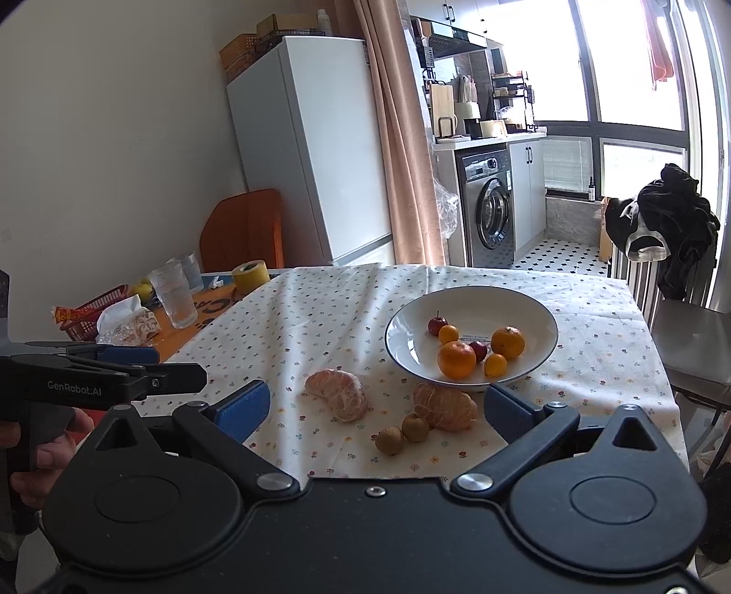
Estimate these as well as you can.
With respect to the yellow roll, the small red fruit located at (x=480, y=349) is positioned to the right in the frame.
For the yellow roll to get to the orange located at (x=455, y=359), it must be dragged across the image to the right.
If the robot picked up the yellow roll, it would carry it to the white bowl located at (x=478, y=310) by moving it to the right in the frame.
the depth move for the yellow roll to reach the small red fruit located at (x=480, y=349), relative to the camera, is closer
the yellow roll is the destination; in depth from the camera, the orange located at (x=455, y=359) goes farther
